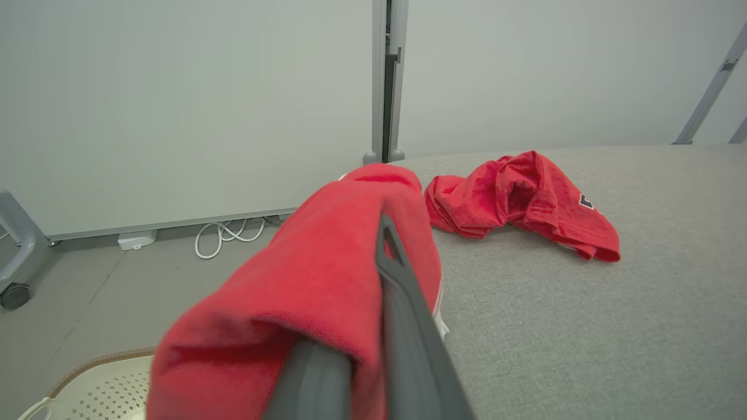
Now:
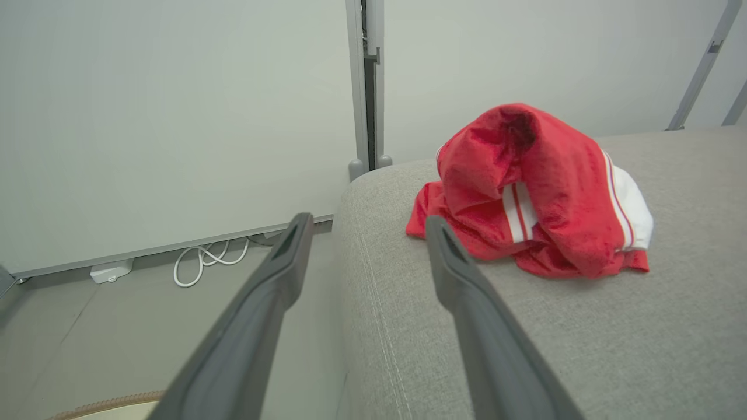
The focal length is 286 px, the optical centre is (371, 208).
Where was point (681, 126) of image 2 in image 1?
[690, 140]
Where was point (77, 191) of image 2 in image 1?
[112, 163]
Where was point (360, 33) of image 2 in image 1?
[384, 32]
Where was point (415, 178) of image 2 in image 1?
[425, 173]
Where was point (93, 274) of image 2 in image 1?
[120, 241]
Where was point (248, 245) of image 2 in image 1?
[264, 225]
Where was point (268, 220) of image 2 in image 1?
[282, 202]
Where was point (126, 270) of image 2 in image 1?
[150, 240]
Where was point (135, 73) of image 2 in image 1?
[175, 58]
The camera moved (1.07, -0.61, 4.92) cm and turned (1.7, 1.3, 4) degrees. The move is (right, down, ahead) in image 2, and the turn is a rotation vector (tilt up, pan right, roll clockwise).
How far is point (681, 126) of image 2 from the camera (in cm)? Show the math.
Match in image 1: (690, 140)
Lens distortion: too large to triangulate
Estimated depth ~ 92.7 cm
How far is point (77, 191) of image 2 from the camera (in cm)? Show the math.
Match in image 1: (112, 163)
Lens distortion: too large to triangulate
Estimated depth ~ 61.4 cm
